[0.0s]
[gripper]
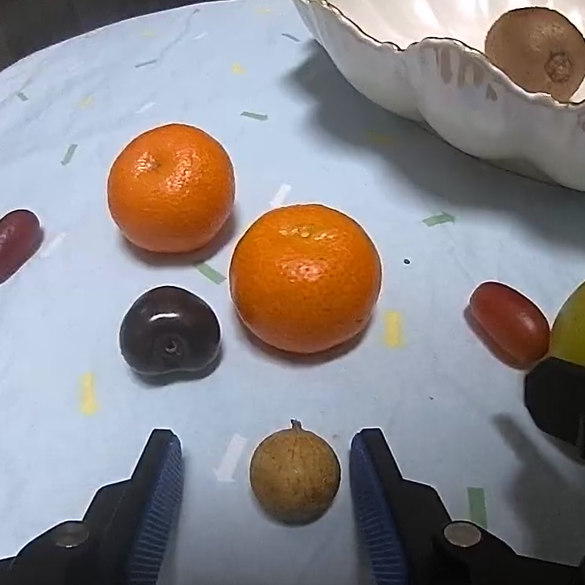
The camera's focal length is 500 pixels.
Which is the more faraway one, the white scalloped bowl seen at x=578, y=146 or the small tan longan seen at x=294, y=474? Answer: the white scalloped bowl
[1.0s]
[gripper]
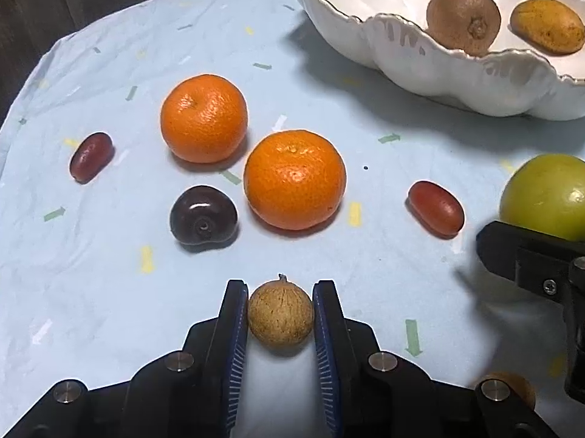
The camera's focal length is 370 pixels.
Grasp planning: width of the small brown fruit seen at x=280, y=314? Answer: 2.2 cm
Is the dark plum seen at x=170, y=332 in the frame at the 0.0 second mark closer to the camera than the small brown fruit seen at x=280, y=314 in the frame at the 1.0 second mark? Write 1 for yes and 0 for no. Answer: 0
